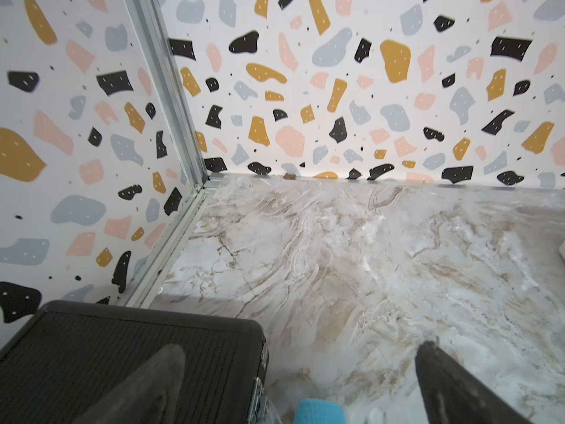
Am I right that the surface at (92,169) is closer to the camera than the surface at (310,137), or not?
Answer:
Yes.
What's the distance to the surface at (94,194) from the camera position, in centimeters? A rough figure will do. Leave out the unit.
Answer:
31
I'm trying to figure out if the surface at (206,62) or the surface at (69,17) is closer to the camera. Which?
Answer:
surface at (69,17)
